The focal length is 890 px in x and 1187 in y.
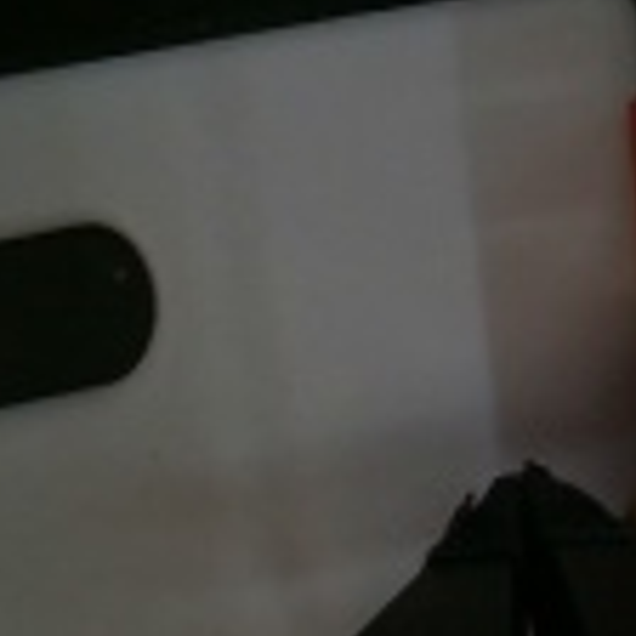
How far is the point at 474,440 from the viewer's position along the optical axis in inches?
6.86

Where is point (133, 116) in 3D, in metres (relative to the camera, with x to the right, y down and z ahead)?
(-0.033, -0.027, 0.174)

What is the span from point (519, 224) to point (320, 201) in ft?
0.127

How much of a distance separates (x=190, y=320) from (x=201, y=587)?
0.039 m

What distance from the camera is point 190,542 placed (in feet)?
0.577

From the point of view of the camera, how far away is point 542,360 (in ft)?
0.569

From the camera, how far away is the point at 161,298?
17.5 centimetres

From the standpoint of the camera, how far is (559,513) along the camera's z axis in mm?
118

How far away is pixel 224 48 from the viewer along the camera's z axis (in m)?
0.174

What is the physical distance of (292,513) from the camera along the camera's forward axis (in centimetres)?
17.5

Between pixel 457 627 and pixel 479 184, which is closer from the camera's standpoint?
pixel 457 627

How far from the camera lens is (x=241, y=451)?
0.575 ft

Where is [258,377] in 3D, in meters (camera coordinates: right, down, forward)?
(-0.011, 0.009, 0.175)

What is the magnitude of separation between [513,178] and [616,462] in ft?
0.157

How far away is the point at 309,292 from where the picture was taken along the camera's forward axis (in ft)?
0.572

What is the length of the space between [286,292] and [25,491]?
5.6cm

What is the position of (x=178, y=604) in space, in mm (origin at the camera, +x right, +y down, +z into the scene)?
(-27, 42, 176)

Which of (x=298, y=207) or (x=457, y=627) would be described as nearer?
(x=457, y=627)

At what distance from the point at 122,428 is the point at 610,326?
0.315 ft

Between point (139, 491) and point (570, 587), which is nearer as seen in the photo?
point (570, 587)
